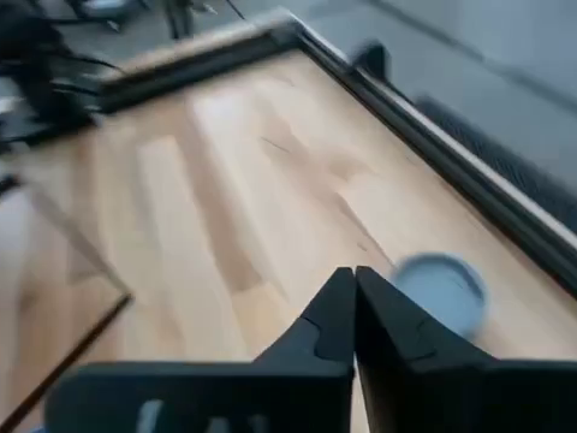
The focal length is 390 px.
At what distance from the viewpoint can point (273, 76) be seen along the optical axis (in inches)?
22.73

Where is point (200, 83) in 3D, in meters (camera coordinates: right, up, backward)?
(-0.134, 0.203, -0.604)

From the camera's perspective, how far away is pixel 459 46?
225.4 cm

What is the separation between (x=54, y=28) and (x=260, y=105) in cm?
26.8

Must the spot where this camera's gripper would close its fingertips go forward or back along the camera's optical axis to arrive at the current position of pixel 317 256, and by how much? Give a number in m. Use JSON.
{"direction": "forward", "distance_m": 0.228}

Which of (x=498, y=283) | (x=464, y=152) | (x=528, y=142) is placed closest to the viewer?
(x=498, y=283)

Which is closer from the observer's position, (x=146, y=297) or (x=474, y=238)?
(x=474, y=238)

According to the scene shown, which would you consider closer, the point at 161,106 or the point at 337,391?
the point at 337,391

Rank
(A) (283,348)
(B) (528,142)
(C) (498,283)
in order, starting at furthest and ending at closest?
1. (B) (528,142)
2. (C) (498,283)
3. (A) (283,348)

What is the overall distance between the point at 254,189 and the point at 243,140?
9.5cm

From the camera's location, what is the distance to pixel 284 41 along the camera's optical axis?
24.19 inches

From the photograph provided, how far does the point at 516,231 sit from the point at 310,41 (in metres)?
0.436

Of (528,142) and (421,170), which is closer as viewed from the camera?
(421,170)

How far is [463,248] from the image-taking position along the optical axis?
309mm

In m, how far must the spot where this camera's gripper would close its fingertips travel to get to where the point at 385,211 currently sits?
0.258

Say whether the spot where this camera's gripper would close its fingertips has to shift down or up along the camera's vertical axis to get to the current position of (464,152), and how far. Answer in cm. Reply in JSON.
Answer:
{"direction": "up", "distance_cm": 8.2}

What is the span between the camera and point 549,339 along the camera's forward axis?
0.808 feet

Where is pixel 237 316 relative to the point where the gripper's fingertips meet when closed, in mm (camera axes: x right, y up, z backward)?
(-59, -61, -205)

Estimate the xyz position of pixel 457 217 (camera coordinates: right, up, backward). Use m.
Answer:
(0.150, 0.000, -0.332)

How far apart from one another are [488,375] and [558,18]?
119.74 inches

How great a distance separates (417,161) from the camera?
0.391m

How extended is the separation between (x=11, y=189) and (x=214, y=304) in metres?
0.160

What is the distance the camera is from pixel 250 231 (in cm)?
37.2

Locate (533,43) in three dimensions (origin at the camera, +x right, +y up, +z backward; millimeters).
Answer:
(1417, 1002, -2128)

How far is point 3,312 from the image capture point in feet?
1.206

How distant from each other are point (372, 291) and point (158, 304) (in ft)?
0.948

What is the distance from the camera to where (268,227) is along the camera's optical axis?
1.218ft
